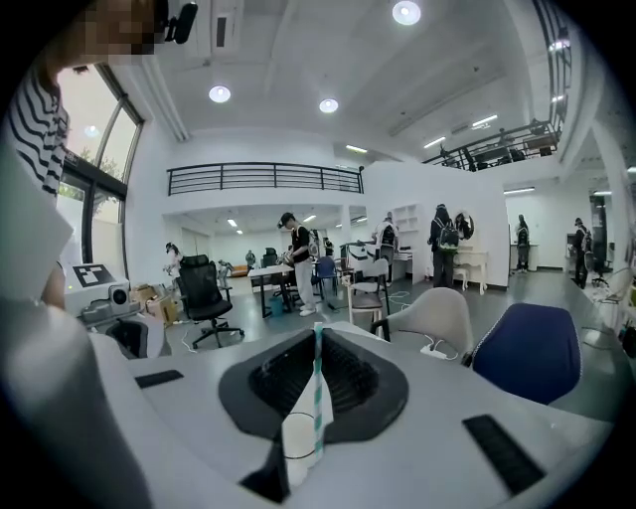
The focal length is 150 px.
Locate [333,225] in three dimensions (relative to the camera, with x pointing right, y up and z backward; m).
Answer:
(0.562, 1.265, -6.028)

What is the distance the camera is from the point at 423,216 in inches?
119.68

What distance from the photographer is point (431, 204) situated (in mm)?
2818

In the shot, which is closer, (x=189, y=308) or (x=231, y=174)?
(x=189, y=308)

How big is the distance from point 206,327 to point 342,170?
539.6 centimetres

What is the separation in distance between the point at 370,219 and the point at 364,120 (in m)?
3.866

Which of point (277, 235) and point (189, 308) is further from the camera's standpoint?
point (277, 235)

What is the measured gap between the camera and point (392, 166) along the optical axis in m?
3.561

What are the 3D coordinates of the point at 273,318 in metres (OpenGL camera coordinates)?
(-0.707, -0.965, -2.158)

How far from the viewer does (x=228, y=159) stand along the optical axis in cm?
338.5

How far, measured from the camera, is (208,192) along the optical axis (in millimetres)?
3212

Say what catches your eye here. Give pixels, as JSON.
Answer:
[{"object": "green-and-white striped straw", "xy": [318, 383]}, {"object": "cup", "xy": [297, 443]}]

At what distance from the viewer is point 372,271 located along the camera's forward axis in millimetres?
2223

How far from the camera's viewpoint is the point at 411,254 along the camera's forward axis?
3.235 meters

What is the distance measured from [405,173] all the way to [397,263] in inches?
93.78

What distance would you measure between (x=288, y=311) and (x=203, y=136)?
5375mm

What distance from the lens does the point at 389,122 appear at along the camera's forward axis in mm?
4307

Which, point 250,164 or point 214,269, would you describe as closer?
point 214,269
